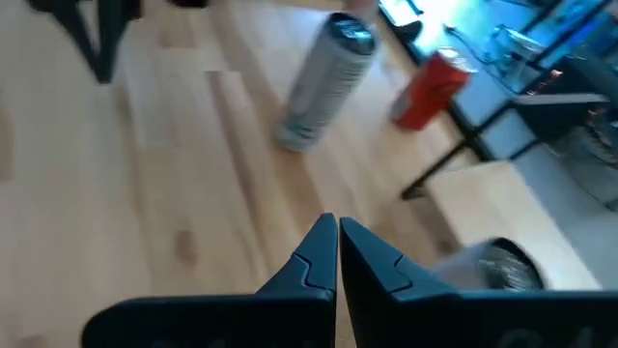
Need depth of point (33, 242) from the camera. Measure in cm. No need to be exact. Just the number.
Answer:
24
I want to know how far point (197, 141) is from point (33, 242). Measure in cm. No need to be exact. Just the number.
Answer:
16
what's the real distance point (487, 216) to point (45, 270)
Measure in cm. No need to be exact. Just the number.
Answer:
45
Estimate, in the real 3D scene, the distance from point (467, 81) to point (28, 160). Measure in cm. No need to be exact. Just the number.
Answer:
49
